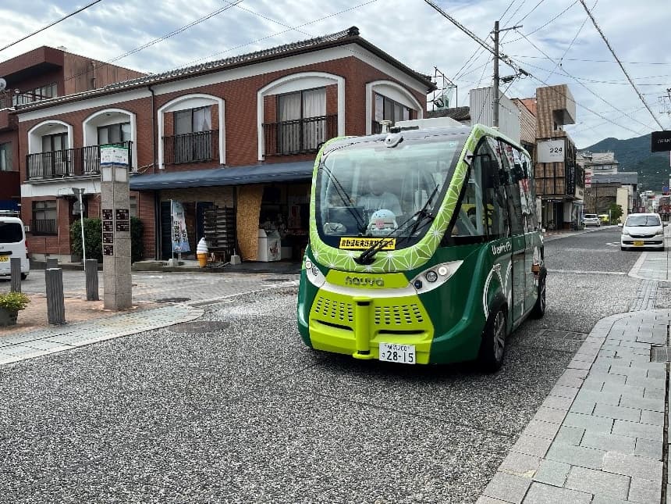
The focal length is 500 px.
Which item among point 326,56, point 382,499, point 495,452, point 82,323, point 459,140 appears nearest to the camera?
point 382,499

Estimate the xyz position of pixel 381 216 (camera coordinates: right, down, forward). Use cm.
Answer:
(47, -36, 505)

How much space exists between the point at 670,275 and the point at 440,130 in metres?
10.8

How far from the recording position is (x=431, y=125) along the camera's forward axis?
5738mm

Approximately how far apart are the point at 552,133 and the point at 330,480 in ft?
166

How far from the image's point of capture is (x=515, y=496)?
9.37 ft

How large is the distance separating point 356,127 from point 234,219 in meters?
5.52

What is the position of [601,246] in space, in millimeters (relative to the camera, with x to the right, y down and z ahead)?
(13149, -270, 24625)

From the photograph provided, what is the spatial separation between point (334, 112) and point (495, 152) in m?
11.4

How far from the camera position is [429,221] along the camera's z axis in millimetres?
4793

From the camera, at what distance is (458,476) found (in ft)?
10.3

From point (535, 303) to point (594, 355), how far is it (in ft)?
6.21

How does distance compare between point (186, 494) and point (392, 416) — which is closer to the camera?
point (186, 494)

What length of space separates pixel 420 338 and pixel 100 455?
2.79 m

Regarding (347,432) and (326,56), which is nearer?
(347,432)

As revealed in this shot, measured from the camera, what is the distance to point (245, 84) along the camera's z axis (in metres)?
18.1

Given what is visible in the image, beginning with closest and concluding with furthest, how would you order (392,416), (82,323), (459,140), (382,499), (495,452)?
1. (382,499)
2. (495,452)
3. (392,416)
4. (459,140)
5. (82,323)

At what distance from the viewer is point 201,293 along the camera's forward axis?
11.6 metres

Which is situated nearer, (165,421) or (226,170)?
(165,421)

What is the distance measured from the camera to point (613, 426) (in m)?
3.78

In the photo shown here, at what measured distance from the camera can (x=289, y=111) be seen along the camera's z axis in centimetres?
1756

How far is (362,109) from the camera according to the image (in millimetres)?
16422

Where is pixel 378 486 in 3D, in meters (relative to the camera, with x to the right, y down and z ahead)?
(0.26, 1.42, 3.01)
